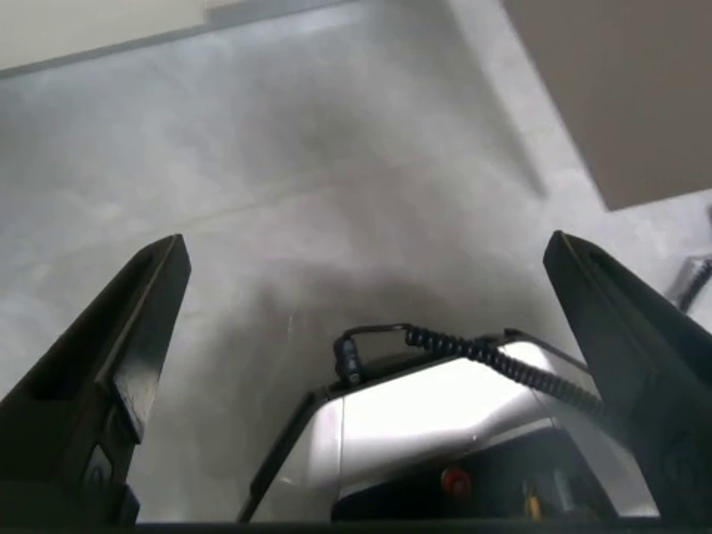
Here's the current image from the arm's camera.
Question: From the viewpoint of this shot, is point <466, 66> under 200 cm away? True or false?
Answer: True

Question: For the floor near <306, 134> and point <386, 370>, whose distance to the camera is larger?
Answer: floor near <306, 134>

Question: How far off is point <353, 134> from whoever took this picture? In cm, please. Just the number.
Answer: 73.9

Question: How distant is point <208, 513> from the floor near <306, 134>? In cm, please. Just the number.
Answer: 57.6

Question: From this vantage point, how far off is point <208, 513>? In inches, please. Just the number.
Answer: 26.6

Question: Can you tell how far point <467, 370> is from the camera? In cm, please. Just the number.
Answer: 48.2

